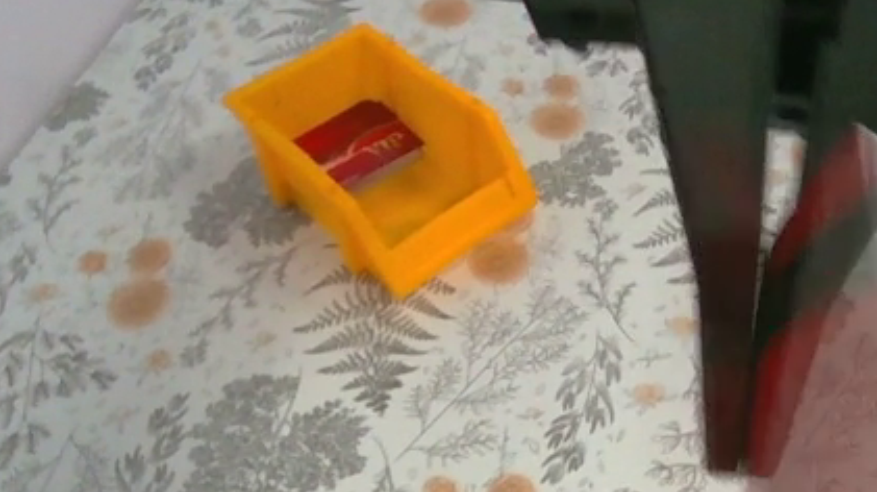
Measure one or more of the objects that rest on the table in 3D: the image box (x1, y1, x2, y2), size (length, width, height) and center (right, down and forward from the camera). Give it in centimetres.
orange plastic bin: [225, 25, 537, 296]; [18.2, 13.2, 7.7]; [-3.9, -5.4, 62.6] cm

